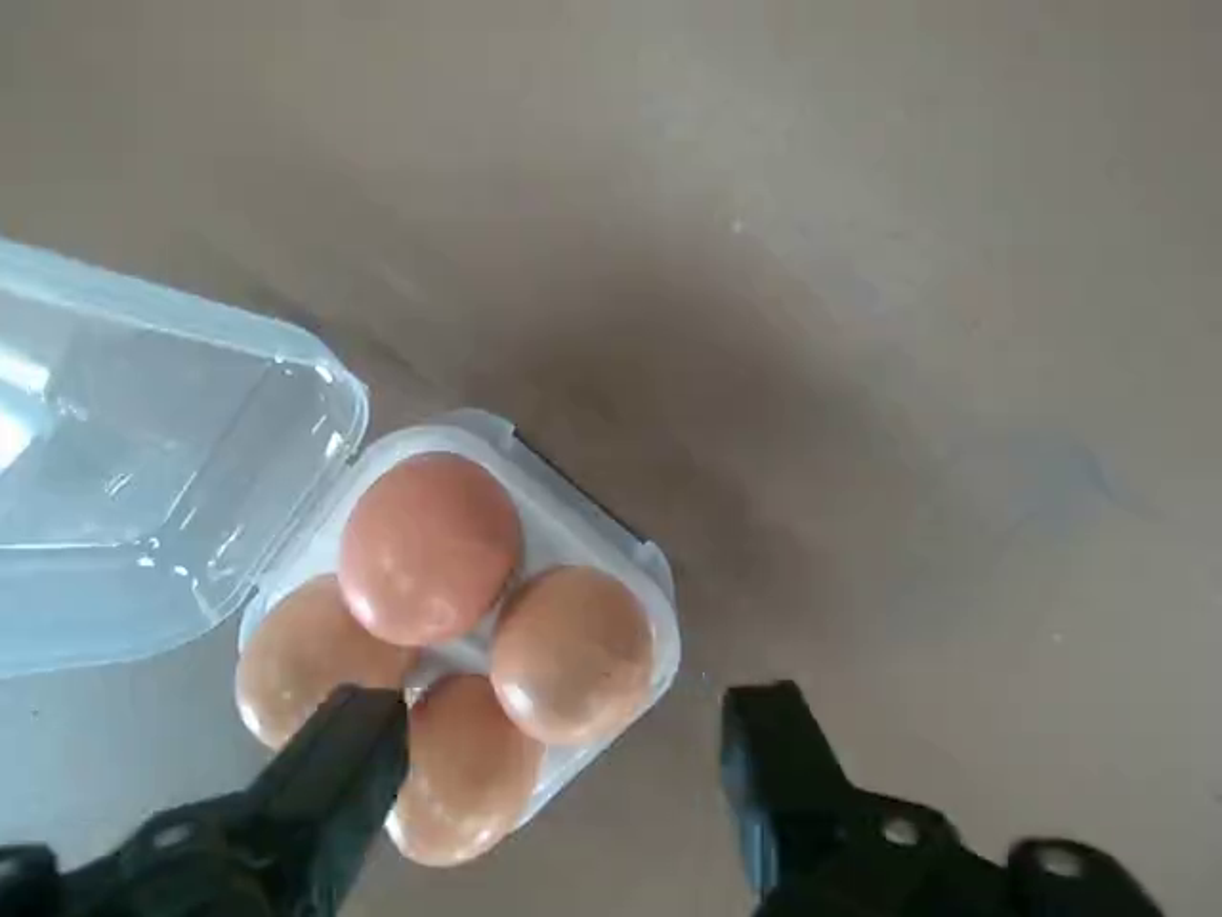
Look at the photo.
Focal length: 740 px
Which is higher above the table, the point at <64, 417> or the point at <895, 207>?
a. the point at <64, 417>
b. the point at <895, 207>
a
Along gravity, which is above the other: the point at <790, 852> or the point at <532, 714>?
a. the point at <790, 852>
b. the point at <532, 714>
a
